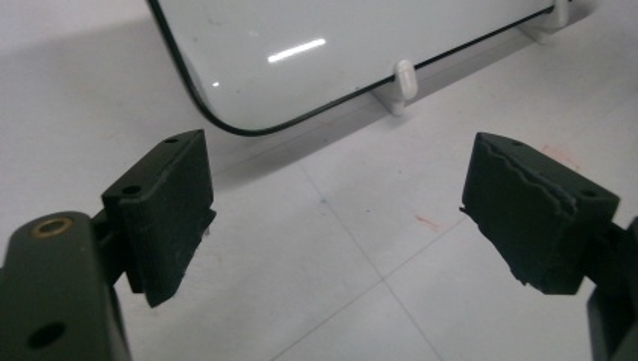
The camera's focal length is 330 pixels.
Q1. Relative to the camera, is the surface at [512, 251] nearer than the surface at [39, 84]?
A1. yes

Q2. Is the surface at [610, 322] more in the foreground than the surface at [122, 86]?
A2. yes

Q3. The surface at [419, 118] is how far from the camera?
A3. around 214 mm

Q4. Please verify whether the lens is less than 450 mm from the surface at [145, 47].
A4. yes

Q5. Checking: how far is the surface at [599, 203] from my camera right now?
A5. around 67 mm

Q6. The surface at [610, 322] to the surface at [122, 86], how far?
A6. around 236 mm

